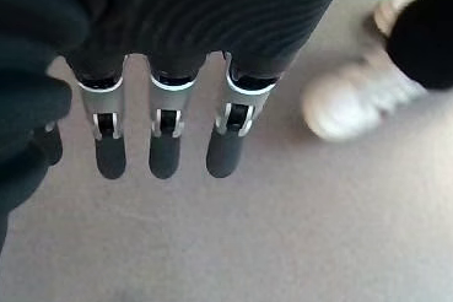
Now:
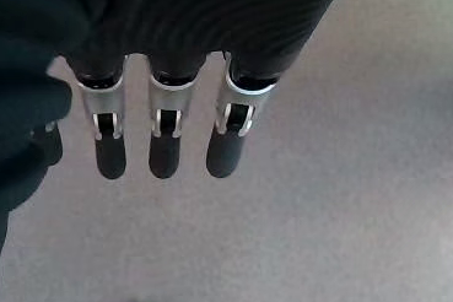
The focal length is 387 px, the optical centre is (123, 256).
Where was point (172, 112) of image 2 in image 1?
on the gripper
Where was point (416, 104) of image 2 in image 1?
[298, 59]
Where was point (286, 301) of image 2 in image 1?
[206, 263]
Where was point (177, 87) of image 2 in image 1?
on the gripper
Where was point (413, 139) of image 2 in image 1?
[299, 92]
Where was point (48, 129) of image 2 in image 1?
on the gripper
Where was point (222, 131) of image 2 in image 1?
on the gripper
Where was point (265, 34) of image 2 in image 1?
on the gripper
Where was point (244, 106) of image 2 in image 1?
on the gripper
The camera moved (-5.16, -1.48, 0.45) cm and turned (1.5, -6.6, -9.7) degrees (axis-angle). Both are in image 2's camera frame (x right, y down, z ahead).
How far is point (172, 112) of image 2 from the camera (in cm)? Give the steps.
Match in image 1: it moves with the camera, so can't triangulate
Estimated depth ~ 17.5 cm
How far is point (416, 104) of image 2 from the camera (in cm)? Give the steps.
Match in image 1: (298, 59)
Lens distortion: small
With the camera's turn undone = (298, 59) rotated by (-1.5, 6.6, 9.7) degrees = (385, 97)
Parallax in x = 385 - 416 = -31 px
Pixels from centre = 385 - 123 = 262 px
Depth = (focal length * move right - pixels from centre * move ahead) / parallax = (387 * (-5.16) - 262 * 0.45) / (-31) = (-1996.92 - 117.9) / (-31) = -2114.82 / (-31) = 68.2 cm
